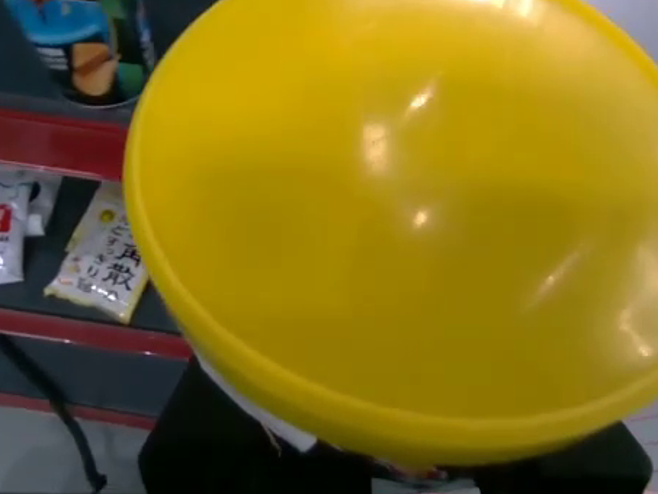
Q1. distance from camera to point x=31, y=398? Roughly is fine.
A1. 38 inches

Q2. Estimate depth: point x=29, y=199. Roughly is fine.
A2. 28 inches

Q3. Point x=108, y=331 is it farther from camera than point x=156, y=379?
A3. no

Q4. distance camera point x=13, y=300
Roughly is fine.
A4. 26 inches

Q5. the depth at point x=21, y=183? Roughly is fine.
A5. 28 inches

